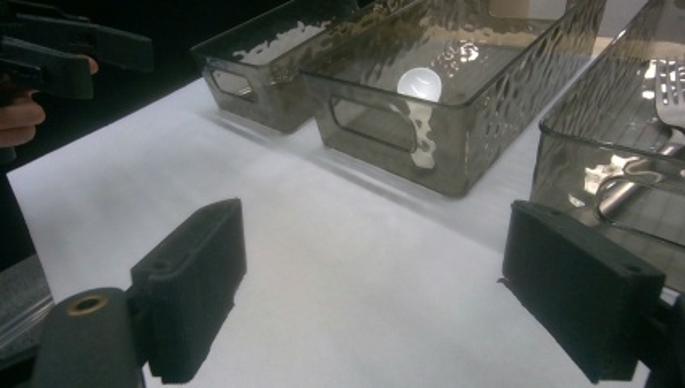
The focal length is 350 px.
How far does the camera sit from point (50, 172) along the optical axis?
16.46 inches

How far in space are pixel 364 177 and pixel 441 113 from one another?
0.10 metres

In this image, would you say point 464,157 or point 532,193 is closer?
point 532,193

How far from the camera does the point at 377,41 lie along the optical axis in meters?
0.35

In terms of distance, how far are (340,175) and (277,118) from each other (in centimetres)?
10.6

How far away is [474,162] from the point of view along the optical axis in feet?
0.79

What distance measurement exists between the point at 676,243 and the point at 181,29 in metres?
0.73

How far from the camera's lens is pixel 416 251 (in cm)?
22.9

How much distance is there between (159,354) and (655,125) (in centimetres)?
34.8

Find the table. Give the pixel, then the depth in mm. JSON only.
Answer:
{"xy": [388, 298], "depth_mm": 209}

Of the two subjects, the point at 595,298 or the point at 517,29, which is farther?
the point at 517,29

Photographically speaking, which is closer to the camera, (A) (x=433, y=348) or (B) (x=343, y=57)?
(A) (x=433, y=348)

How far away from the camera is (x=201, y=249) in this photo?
7.0 cm

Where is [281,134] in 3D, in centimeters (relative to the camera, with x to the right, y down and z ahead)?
(-6.4, -6.3, 37.3)

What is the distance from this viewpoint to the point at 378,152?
0.930 ft

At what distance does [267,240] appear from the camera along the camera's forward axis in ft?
0.86

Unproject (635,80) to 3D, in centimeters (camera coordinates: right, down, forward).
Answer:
(26.1, -10.1, 31.0)

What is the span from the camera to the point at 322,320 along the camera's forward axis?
0.21m
